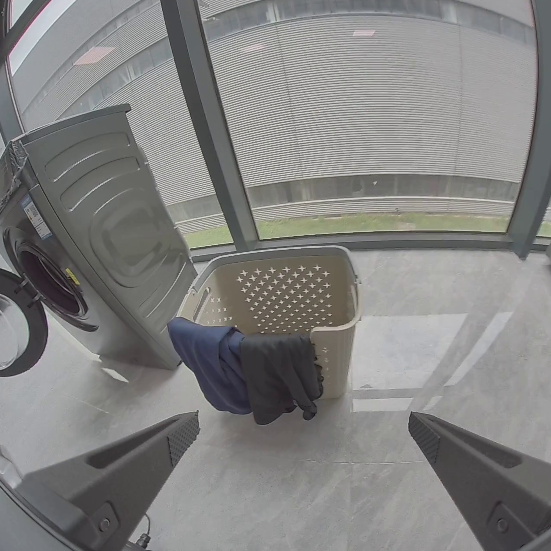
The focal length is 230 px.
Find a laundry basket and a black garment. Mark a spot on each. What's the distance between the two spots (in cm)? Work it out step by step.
Laundry basket: pixel (278, 291), depth ≈ 64.7 cm
Black garment: pixel (281, 372), depth ≈ 41.0 cm
Offset across the image ≈ 16.3 cm
Depth offset = 64.7 - 41.0 = 23.7 cm
Straight-line distance = √(offset across the image² + depth offset²) = √(16.3² + 23.7²) = 28.8 cm
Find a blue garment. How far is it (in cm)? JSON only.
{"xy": [208, 351], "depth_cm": 39.4}
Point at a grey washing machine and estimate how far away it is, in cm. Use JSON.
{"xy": [107, 286], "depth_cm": 48.7}
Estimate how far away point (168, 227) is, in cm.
71.3
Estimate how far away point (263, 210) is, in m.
1.097
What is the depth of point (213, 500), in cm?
45.1
